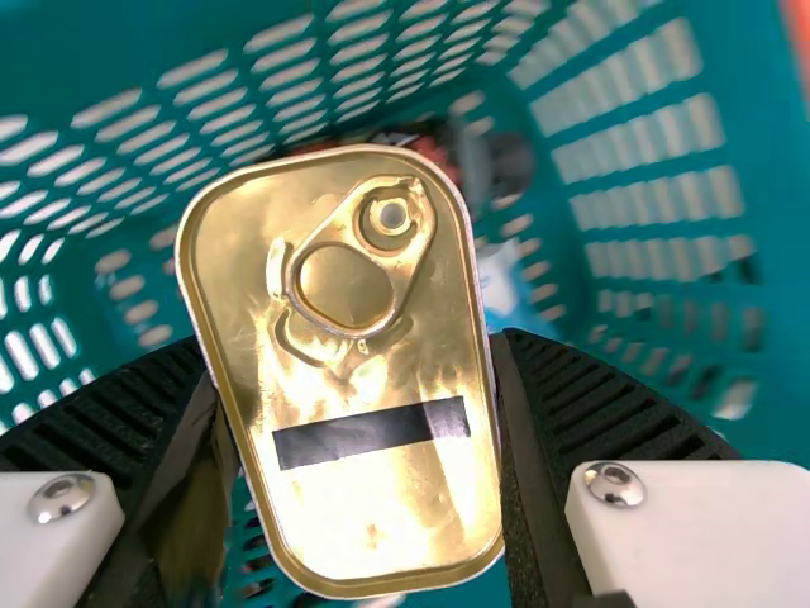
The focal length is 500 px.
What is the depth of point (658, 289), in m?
0.291
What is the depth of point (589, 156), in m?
0.299
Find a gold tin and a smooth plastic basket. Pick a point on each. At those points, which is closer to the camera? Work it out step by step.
Gold tin: pixel (327, 266), depth ≈ 9.9 cm
Smooth plastic basket: pixel (660, 218), depth ≈ 27.0 cm
Compare the depths: 9.9 < 27.0
Closer to the camera: gold tin
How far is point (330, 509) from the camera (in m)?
0.106
